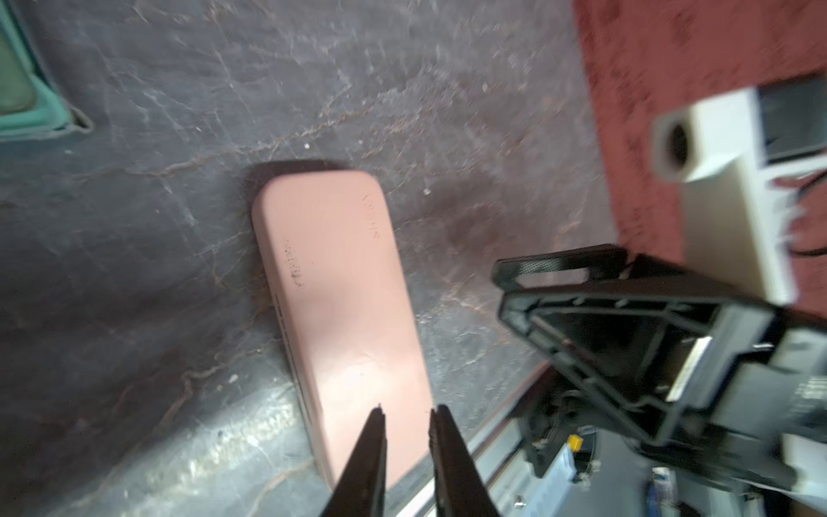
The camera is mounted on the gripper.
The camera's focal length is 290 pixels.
Query: Along the gripper's pointing direction, how far is the fingertip plane from the pink case @ (323, 227) in centimetres? Just the number.
Result: 7.6
Query: How much lateral travel brings the tool tip in line with the pink case @ (323, 227) in centimetres?
Result: 4.4 left
Query: Should the arm shift up or down, in the image from its camera, to be aimed at the pink case @ (323, 227)?
Result: up
